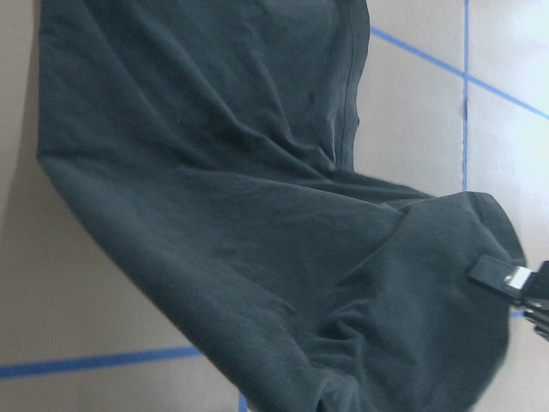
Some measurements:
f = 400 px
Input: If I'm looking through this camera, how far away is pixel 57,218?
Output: 0.321 metres
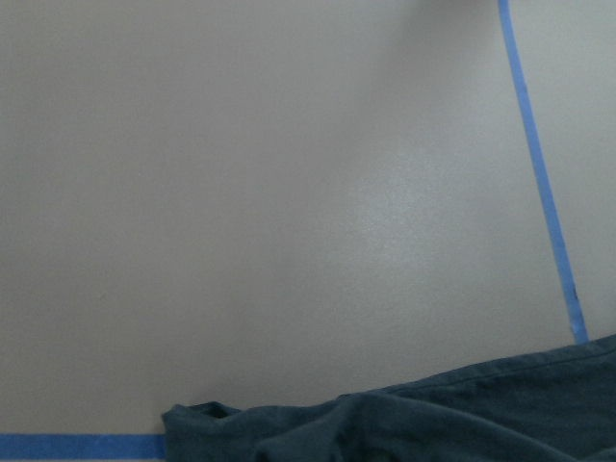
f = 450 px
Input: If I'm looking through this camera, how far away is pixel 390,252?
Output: 0.258 metres
